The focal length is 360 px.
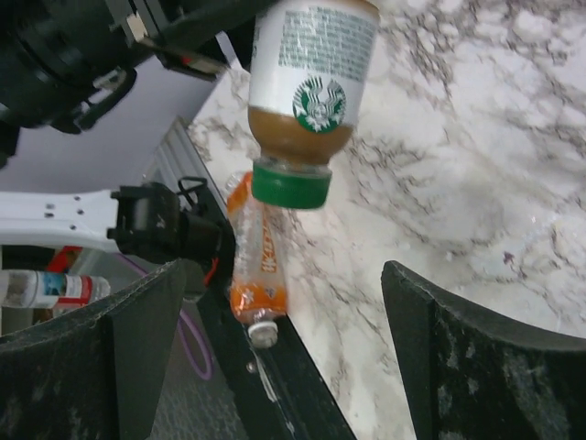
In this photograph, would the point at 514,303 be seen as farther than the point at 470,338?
Yes

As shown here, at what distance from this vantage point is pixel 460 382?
79mm

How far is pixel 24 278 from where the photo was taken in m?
0.590

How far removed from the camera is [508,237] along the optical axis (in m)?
0.287

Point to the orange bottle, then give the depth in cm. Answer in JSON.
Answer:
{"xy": [256, 266], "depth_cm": 39.5}

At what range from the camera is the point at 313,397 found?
0.368 m

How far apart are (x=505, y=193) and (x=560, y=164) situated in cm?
4.3

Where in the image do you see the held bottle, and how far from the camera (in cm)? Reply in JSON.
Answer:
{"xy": [307, 82], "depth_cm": 15.1}

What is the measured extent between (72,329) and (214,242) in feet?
1.358

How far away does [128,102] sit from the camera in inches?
24.42

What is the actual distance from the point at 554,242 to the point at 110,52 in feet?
1.039

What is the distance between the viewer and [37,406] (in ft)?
0.214

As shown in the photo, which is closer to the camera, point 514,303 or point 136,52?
point 136,52

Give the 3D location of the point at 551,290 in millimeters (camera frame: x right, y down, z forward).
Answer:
(189, 50, 262)

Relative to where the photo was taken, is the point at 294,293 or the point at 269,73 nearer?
the point at 269,73

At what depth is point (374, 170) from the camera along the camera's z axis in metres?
0.382

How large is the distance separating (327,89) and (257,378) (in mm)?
361

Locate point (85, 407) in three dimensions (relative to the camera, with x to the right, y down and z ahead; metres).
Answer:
(-0.047, 0.041, 0.079)

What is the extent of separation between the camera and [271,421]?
0.393 m
